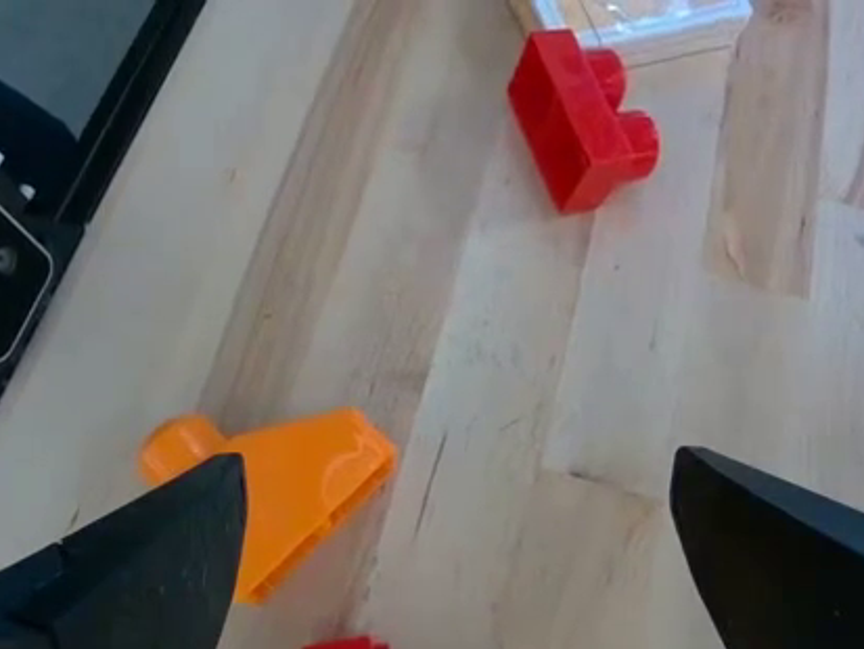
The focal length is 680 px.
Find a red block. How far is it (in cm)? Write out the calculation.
Position in the image: (593, 143)
Edges: (527, 139), (625, 90)
Apparent size = √((625 - 527)² + (139 - 90)²) = 110 px
Real size ≈ 4.2 cm
Depth = focal length × real size / apparent size = 680 × 4.2 / 110 = 26.0 cm
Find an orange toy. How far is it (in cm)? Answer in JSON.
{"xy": [319, 461], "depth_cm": 20.2}
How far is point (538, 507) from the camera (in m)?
0.232
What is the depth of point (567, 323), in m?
0.256
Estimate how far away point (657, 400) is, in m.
0.246
